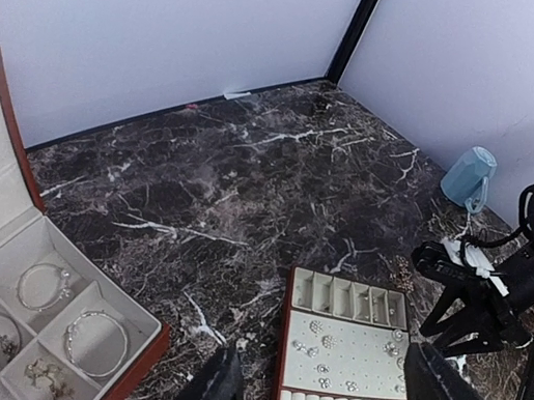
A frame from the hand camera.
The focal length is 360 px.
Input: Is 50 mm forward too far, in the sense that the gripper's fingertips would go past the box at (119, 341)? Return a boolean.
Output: False
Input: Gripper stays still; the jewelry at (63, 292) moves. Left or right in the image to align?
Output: Right
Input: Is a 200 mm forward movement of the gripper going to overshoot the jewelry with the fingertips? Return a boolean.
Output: True
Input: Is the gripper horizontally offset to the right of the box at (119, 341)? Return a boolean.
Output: True
